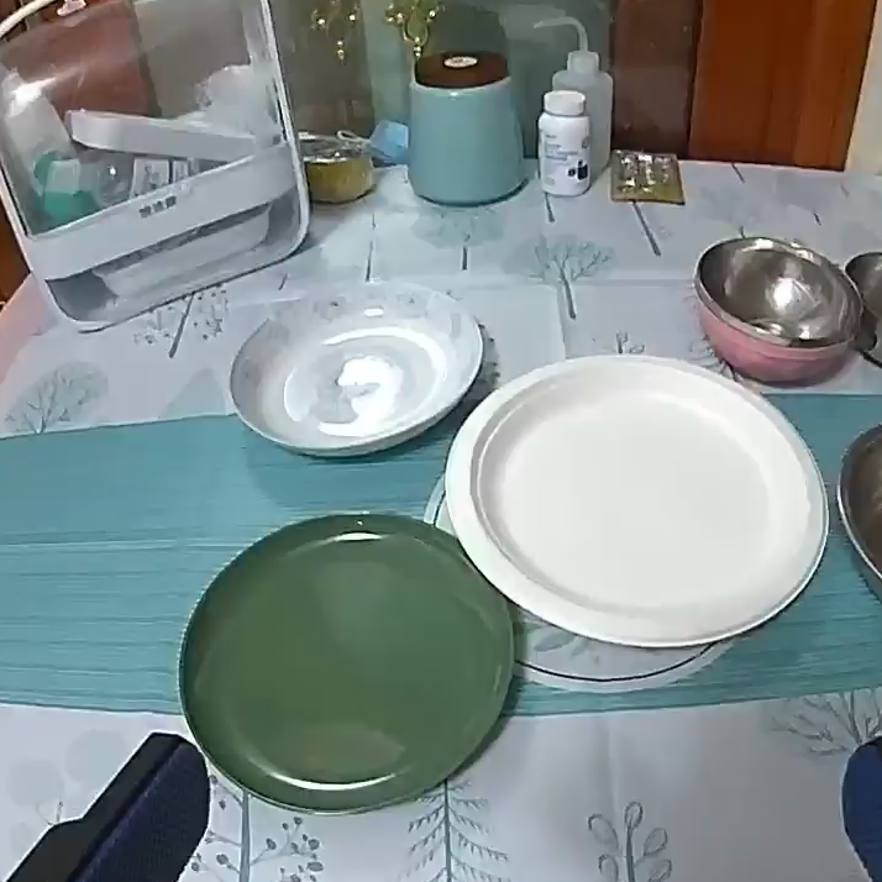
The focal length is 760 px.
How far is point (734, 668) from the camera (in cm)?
38.4
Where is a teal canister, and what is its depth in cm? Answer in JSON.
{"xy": [465, 126], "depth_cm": 61.2}
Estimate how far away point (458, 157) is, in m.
0.64
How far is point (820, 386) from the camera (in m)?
0.52
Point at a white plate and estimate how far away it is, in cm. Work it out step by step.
Location: (638, 499)
Opposite edges: (456, 440), (821, 561)
Size in the image = √((821 - 456)² + (561 - 440)²) = 385 px
Real size ≈ 22.5 cm
Distance from the camera = focal length · real size / size in the image = 760 · 22.5 / 385 = 44.4 cm
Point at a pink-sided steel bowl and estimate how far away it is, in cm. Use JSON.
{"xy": [777, 308], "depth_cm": 51.8}
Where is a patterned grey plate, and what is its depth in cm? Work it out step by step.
Location: (357, 367)
Opposite edges: (231, 396), (486, 345)
Size in the image = √((486 - 231)² + (396 - 345)²) = 260 px
Real size ≈ 17.9 cm
Distance from the camera = focal length · real size / size in the image = 760 · 17.9 / 260 = 52.3 cm
